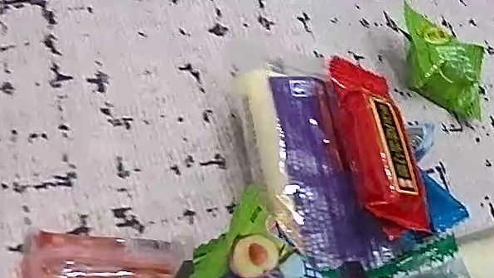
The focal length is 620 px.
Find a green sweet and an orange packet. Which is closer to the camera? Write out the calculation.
Green sweet: pixel (442, 61), depth ≈ 27.8 cm
Orange packet: pixel (98, 273), depth ≈ 18.0 cm
Compare the depths: 18.0 < 27.8
Closer to the camera: orange packet
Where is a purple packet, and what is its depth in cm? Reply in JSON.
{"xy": [305, 157], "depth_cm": 22.2}
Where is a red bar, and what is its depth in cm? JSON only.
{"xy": [380, 148], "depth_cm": 21.3}
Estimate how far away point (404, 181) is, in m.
0.21
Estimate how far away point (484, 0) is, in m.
0.36
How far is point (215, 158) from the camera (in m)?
0.24
